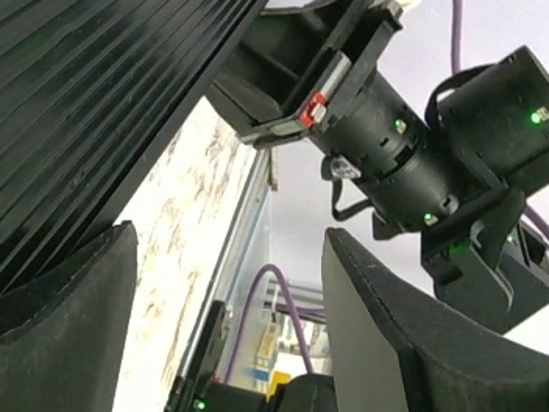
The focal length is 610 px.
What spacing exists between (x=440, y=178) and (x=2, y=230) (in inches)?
11.88

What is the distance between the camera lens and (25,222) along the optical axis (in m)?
0.106

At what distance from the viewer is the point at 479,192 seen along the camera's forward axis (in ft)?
1.207

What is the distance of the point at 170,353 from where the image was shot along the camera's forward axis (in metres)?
0.468

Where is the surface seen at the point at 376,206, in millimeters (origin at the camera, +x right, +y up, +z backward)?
(63, 0, -380)

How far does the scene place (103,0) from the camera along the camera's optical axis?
119 millimetres

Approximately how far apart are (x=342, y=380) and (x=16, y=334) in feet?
0.200

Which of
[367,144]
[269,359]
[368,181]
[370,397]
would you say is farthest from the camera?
[269,359]

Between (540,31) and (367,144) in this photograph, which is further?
(540,31)

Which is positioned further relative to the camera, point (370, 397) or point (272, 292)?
point (272, 292)

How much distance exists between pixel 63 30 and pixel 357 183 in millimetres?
276

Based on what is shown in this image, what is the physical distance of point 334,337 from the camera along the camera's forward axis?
0.125 meters

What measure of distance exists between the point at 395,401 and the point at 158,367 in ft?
1.279

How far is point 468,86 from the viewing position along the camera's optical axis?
350mm

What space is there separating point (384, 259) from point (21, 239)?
703 mm

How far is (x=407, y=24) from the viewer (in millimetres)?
544

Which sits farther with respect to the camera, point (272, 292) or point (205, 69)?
point (272, 292)

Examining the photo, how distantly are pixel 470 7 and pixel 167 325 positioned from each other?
1.188ft

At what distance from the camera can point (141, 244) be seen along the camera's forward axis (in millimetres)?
354

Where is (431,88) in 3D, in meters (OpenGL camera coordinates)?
(0.152, 0.115, -0.592)

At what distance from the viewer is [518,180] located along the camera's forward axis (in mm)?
358

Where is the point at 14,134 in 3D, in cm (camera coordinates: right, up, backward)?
(-4.3, 1.2, -9.8)

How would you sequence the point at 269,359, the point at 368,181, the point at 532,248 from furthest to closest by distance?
1. the point at 269,359
2. the point at 532,248
3. the point at 368,181
